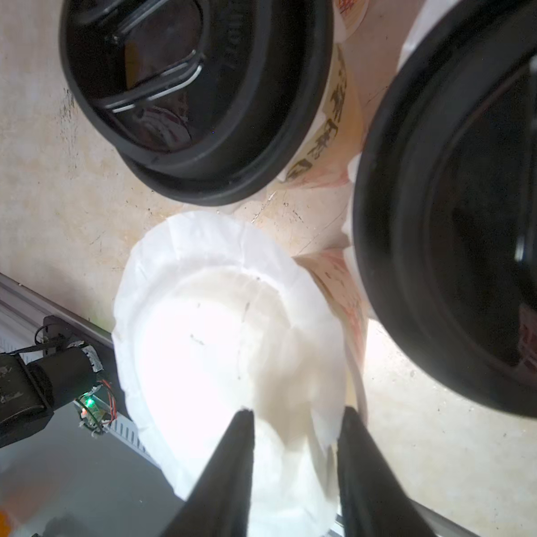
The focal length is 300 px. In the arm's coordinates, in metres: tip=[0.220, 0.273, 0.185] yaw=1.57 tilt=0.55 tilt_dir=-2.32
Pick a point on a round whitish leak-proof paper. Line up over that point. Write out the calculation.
Round whitish leak-proof paper: at (227, 325)
Where the gripper would land: (379, 307)
Error right in the image ≈ -0.029 m
Error up in the image ≈ 0.028 m, ignoring height (the point only appears below the landing spot because of the viewpoint)
Image right, in the arm's axes = (cos(yaw), sin(yaw)) = (cos(1.57), sin(1.57)) = (0.001, 1.000)
Image up, in the arm's axes = (-sin(yaw), cos(yaw)) = (-1.000, 0.001)
Move = error right × image right + error up × image up = -0.029 × (0.001, 1.000) + 0.028 × (-1.000, 0.001) = (-0.028, -0.029) m
Goal = tip + move = (0.220, 0.273) + (-0.028, -0.029) = (0.192, 0.244) m
Length of the move = √((-0.028)² + (-0.029)²) = 0.040 m
Already lined up (within 0.02 m)? 0.040 ≥ 0.02, so no
